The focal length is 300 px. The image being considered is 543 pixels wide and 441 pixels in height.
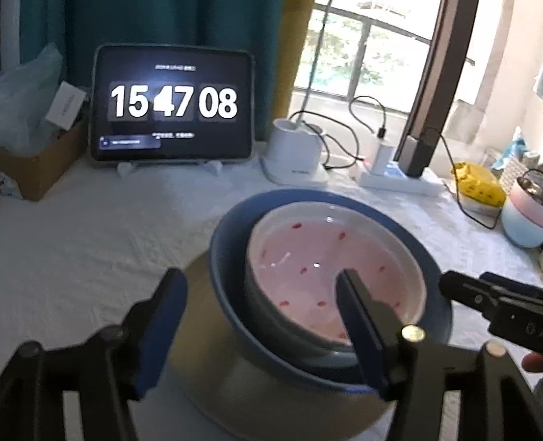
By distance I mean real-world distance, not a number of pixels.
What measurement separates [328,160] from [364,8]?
1.831 metres

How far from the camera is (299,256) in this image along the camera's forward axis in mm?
225

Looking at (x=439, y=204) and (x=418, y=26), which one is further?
(x=418, y=26)

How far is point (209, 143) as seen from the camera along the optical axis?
0.427 m

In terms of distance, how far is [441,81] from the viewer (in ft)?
1.758

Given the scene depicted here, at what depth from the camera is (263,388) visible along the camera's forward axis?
18.6cm

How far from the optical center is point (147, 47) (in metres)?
0.361

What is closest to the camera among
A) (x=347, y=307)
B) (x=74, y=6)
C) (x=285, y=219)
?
(x=347, y=307)

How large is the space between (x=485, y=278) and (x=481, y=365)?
183mm

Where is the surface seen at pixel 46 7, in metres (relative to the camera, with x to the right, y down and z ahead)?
(-0.360, -0.335, 0.285)

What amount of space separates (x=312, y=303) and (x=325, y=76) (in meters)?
2.021

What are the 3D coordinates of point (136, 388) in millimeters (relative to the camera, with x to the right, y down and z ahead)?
(-34, 44, 62)

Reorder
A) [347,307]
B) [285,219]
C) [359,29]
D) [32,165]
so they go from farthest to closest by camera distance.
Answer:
[359,29] > [32,165] > [285,219] > [347,307]

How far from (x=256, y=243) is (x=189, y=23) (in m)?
0.402

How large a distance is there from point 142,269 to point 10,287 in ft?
0.470

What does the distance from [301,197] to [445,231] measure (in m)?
0.327

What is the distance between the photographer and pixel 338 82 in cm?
193.0

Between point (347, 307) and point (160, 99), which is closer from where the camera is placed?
point (347, 307)

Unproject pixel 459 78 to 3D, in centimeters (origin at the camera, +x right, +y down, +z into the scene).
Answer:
(43.5, -31.3, 53.0)

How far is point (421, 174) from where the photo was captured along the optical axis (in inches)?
20.02

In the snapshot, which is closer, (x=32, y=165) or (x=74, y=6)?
(x=32, y=165)

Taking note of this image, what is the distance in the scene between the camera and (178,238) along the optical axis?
12.35 inches

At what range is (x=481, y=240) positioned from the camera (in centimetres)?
42.9
